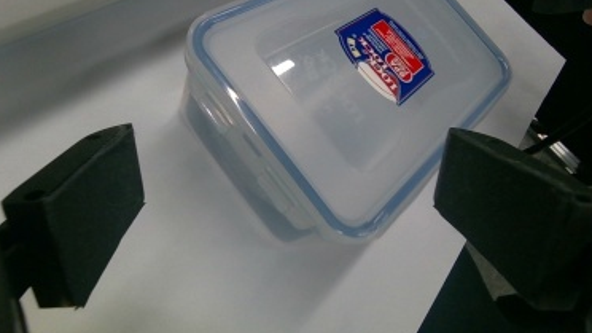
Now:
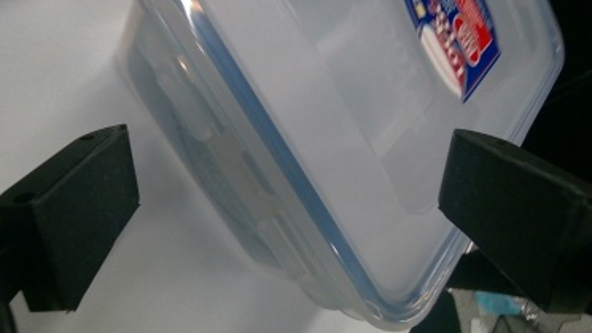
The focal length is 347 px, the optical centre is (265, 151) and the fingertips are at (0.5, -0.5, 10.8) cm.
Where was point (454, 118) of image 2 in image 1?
[393, 115]
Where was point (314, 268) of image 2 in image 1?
[292, 202]
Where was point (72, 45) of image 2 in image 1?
[154, 105]
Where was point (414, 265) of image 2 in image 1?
[368, 205]
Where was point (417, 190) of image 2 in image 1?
[365, 157]
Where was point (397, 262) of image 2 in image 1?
[352, 201]
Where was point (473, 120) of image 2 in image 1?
[411, 116]
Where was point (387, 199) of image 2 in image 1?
[341, 162]
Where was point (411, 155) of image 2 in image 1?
[357, 137]
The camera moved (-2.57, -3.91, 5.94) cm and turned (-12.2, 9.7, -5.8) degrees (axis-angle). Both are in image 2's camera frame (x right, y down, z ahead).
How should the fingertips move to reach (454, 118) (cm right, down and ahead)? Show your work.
In image 1: (393, 115)
Lens distortion: small
Corrected for the turn = (393, 115) rotated by (12.2, -9.7, 5.8) degrees = (340, 51)
Parallax in x = 340 - 454 = -114 px
Pixels from centre = 340 - 265 = 75 px
Depth = (focal length · move right - pixels from centre · move ahead) / parallax = (347 · (-2.57) - 75 · 5.94) / (-114) = (-891.79 - 445.5) / (-114) = -1337.29 / (-114) = 11.7 cm
Right of the camera = (x - centre x) · depth / focal length = (454 - 265) · 11.7 / 347 = 6.4 cm
Down from the camera = (y - centre y) · depth / focal length = (118 - 151) · 11.7 / 347 = -1.1 cm
Offset = (right, down, depth) - fingertips = (6.4, -1.1, 11.7) - (0.5, -0.5, 10.8) = (5.9, -0.6, 0.9) cm
Would closing now pinch that exact spot? no
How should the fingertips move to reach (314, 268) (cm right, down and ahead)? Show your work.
In image 1: (292, 202)
Lens distortion: small
Corrected for the turn = (292, 202) rotated by (12.2, -9.7, 5.8) degrees = (231, 127)
Parallax in y = 127 - 268 = -141 px
Pixels from centre = 127 - 151 = -24 px
Depth = (focal length · move down - pixels from centre · move ahead) / parallax = (347 · (-3.91) - (-24) · 5.94) / (-141) = (-1356.77 - (-142.56)) / (-141) = -1214.21 / (-141) = 8.6 cm
Right of the camera = (x - centre x) · depth / focal length = (314 - 265) · 8.6 / 347 = 1.2 cm
Down from the camera = (y - centre y) · depth / focal length = (268 - 151) · 8.6 / 347 = 2.9 cm
Offset = (right, down, depth) - fingertips = (1.2, 2.9, 8.6) - (0.5, -0.5, 10.8) = (0.7, 3.4, -2.2) cm
Would closing now pinch that exact spot? no
